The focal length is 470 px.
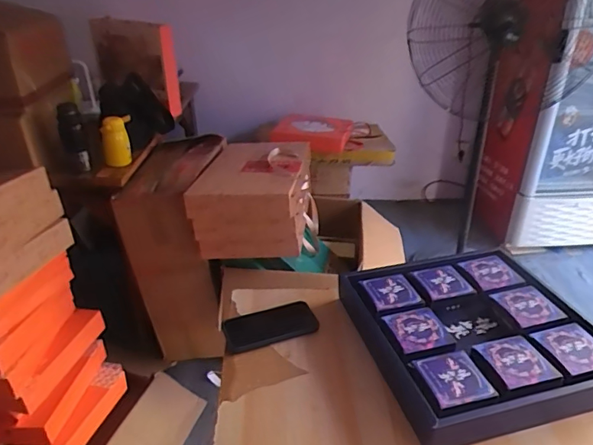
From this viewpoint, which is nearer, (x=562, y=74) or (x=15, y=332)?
(x=15, y=332)

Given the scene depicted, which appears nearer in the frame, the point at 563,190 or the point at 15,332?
the point at 15,332

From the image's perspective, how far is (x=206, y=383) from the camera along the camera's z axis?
168.8 centimetres

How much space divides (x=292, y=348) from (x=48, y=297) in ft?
2.601

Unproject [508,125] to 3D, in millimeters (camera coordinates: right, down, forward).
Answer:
(1140, -524, 2515)

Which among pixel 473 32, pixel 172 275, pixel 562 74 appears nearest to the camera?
pixel 172 275

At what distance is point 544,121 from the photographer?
2075 mm

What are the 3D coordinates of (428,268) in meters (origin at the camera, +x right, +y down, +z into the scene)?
(0.248, 0.087, 0.880)

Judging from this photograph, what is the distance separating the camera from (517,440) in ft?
2.066

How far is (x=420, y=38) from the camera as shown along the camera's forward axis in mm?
1807

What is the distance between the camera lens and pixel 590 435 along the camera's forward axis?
2.069 ft

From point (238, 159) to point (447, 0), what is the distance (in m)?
0.970

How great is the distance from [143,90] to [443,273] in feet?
4.400

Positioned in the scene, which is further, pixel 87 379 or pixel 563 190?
pixel 563 190

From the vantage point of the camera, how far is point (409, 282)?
0.852 m

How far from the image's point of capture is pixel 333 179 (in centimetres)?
244.3

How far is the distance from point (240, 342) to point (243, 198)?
61.9 centimetres

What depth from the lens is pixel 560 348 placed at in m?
0.701

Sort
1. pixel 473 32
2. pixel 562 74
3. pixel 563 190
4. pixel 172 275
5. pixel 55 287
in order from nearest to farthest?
pixel 55 287, pixel 172 275, pixel 473 32, pixel 562 74, pixel 563 190

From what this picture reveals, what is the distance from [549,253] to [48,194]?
248.2 cm

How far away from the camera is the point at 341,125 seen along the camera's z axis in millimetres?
2593

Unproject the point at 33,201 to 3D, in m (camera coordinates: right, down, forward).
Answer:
(-0.655, -0.052, 1.166)

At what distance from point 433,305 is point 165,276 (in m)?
1.037
